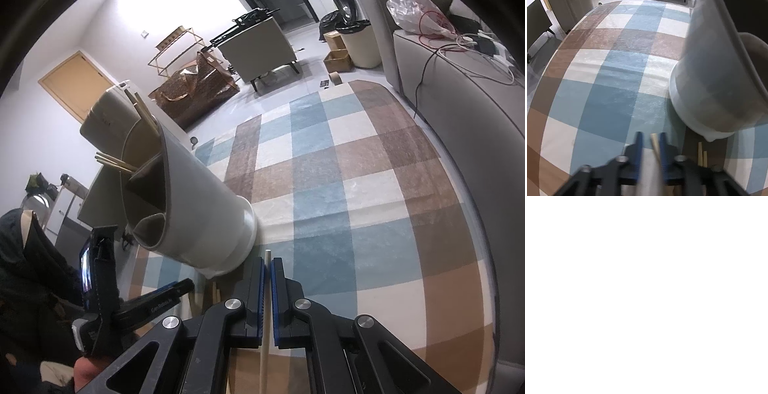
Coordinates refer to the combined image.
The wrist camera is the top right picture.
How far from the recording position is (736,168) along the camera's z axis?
0.107 metres

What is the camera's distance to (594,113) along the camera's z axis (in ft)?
0.437

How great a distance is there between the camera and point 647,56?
6.59 inches

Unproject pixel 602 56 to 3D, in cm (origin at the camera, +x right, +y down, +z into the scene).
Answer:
(-6.9, -6.5, 16.7)

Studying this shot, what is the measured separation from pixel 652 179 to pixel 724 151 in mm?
98

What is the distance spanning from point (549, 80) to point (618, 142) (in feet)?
0.525

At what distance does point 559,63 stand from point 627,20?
6.17 inches

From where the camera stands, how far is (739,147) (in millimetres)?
119

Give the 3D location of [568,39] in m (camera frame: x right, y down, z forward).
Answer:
(-0.167, -0.127, 0.189)

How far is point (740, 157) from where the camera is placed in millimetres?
113

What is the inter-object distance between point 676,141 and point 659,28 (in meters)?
0.196

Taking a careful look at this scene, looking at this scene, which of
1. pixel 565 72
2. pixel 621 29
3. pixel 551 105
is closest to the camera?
pixel 551 105

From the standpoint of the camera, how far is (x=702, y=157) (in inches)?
4.53

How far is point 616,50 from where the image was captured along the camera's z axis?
172 mm

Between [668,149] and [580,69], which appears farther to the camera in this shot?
[580,69]

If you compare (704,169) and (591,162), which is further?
(591,162)

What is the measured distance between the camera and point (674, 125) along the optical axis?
130 mm
